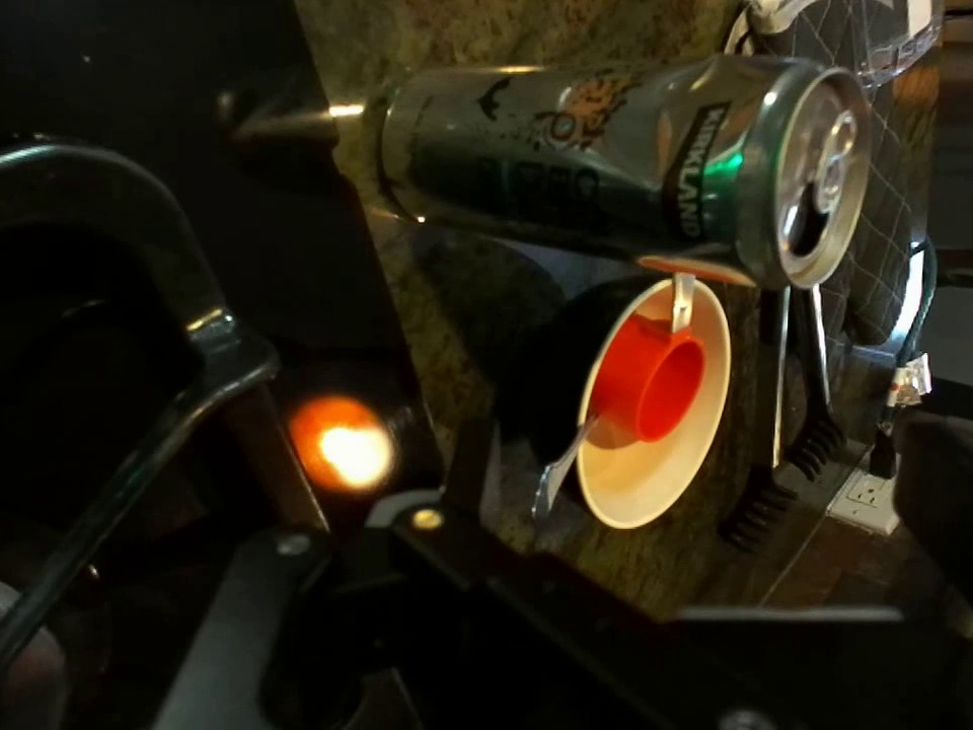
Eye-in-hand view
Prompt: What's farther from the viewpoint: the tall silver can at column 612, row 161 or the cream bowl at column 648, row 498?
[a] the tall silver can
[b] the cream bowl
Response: [b]

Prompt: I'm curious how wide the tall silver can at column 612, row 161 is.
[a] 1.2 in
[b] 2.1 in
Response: [b]

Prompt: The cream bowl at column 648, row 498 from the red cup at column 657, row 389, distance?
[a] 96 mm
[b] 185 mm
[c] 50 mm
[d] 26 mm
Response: [c]

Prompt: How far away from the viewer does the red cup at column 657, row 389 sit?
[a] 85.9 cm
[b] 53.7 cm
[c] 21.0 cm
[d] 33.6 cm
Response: [d]

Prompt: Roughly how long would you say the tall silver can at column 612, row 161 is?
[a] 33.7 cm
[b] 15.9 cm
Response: [b]

